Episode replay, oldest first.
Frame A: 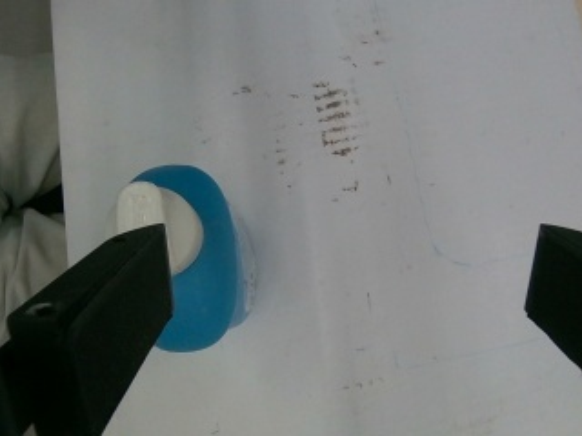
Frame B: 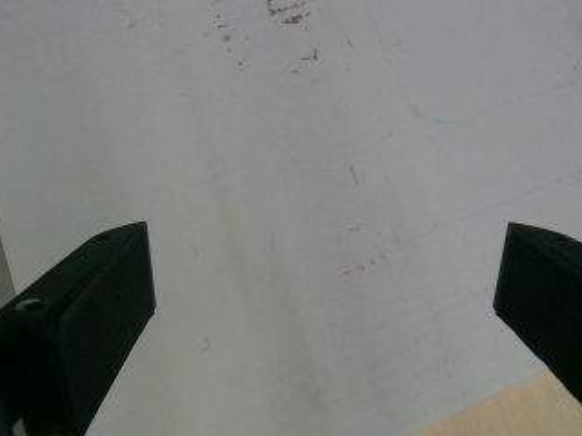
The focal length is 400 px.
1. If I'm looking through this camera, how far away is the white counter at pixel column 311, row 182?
around 28.4 centimeters
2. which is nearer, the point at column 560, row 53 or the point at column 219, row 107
the point at column 219, row 107
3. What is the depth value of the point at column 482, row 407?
around 27.3 centimeters
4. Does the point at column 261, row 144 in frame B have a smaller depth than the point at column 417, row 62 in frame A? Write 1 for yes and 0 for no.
1
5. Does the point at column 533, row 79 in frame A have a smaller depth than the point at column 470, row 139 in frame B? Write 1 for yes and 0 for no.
0
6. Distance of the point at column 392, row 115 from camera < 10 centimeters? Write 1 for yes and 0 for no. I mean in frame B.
0
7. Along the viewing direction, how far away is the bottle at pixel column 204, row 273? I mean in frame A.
around 16.2 centimeters
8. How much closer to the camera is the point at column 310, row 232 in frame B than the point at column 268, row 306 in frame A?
4.8 centimeters
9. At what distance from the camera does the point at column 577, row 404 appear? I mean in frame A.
around 31.4 centimeters
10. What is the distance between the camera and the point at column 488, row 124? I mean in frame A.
around 35.6 centimeters
